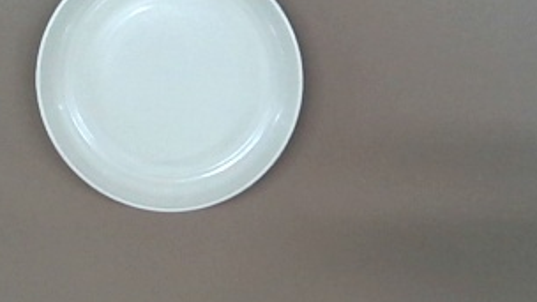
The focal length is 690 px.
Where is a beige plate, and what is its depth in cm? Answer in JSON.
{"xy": [166, 78], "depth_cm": 52.9}
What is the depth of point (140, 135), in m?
0.536
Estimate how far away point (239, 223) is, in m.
0.553
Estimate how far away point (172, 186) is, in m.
0.537
